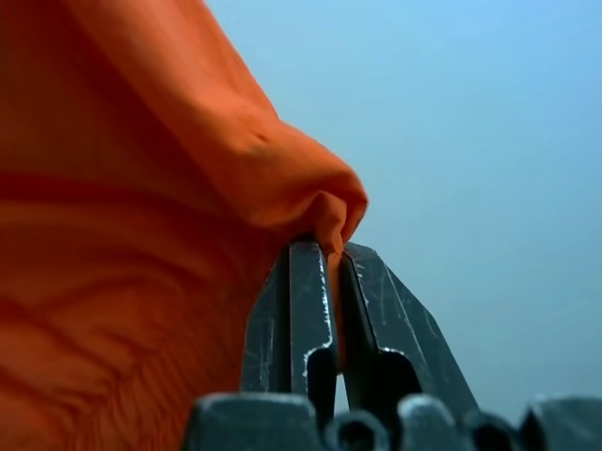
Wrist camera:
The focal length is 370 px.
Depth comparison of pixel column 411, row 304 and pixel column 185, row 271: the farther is pixel column 185, row 271.
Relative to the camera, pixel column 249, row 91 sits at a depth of four inches.
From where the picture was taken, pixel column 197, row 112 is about three inches away.
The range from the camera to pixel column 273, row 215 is three inches.
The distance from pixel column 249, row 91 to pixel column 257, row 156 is one inch.
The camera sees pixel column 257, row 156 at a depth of three inches.
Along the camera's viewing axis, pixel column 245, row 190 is three inches out.
